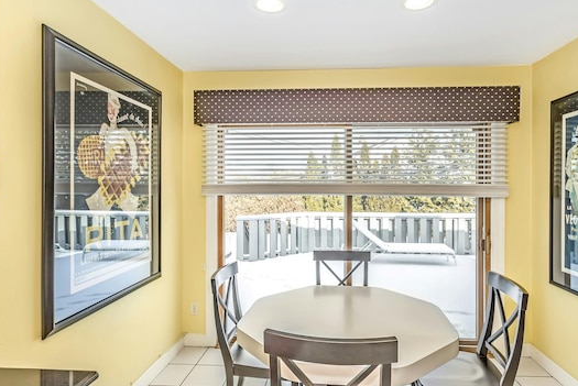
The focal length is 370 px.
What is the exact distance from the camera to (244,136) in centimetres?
326

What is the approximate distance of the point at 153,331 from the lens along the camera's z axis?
2.81m

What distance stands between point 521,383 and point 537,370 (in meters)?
0.31

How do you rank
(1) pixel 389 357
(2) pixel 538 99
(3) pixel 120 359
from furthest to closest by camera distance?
(2) pixel 538 99, (3) pixel 120 359, (1) pixel 389 357

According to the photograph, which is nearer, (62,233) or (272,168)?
(62,233)

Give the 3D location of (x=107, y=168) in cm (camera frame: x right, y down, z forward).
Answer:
(-105, -14, 220)

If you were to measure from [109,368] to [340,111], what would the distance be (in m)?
2.42

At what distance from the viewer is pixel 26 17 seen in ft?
5.41

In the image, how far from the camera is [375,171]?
310 centimetres

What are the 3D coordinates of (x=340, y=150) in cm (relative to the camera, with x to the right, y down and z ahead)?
(45, -37, 315)

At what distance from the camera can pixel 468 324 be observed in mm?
3175

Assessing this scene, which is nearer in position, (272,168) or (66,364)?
(66,364)

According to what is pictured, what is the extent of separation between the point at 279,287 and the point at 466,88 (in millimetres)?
2356

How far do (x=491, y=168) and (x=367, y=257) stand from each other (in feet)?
4.25

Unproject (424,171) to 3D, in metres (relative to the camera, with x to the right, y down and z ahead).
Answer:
(1.14, -0.19, 3.05)

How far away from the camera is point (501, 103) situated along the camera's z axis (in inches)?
114

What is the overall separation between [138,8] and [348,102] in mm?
1668

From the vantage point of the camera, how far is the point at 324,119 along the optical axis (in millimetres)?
3081

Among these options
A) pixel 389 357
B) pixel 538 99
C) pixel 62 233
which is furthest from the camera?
pixel 538 99

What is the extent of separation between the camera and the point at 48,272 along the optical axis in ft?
5.76

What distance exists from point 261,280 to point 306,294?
42.8 inches

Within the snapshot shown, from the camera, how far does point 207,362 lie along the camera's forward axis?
9.99 feet

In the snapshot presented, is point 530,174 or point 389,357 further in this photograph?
point 530,174
